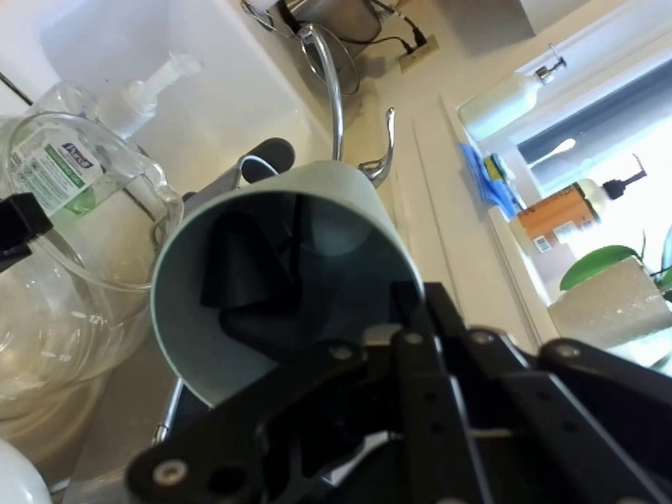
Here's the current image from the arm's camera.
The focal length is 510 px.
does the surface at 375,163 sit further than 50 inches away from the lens no
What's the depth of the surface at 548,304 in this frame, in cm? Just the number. 62.8
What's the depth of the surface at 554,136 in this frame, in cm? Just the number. 101.9
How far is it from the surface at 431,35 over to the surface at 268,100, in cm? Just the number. 60.5
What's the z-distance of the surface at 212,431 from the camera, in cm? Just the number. 9.3
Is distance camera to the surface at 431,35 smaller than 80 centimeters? no
